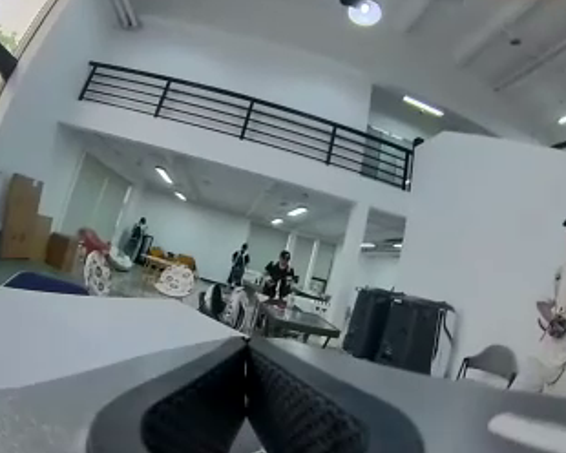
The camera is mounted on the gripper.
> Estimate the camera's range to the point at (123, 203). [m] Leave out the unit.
5.67
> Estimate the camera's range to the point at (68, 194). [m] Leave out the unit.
4.06
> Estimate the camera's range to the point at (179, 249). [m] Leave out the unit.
5.83
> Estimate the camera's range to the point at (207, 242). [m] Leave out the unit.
5.95
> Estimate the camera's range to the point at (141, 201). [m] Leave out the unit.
5.73
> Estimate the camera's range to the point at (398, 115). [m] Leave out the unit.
5.08
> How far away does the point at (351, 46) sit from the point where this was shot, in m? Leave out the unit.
4.37
